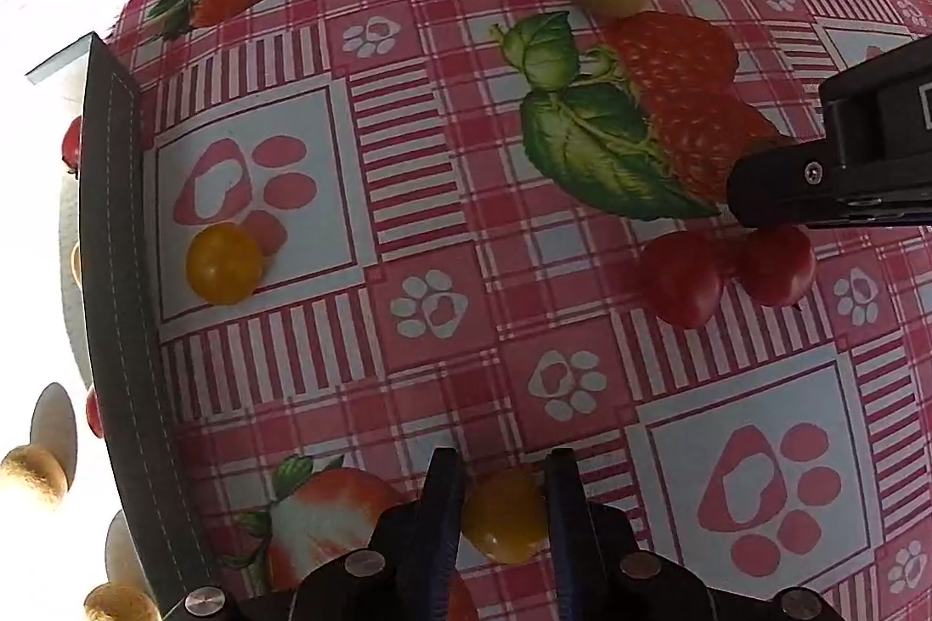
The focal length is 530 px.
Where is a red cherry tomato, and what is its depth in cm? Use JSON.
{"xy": [680, 280], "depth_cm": 11.9}
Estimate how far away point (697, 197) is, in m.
0.141
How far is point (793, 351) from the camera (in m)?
0.135
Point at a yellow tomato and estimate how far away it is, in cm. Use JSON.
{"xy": [506, 510], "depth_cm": 11.4}
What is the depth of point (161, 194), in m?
0.138
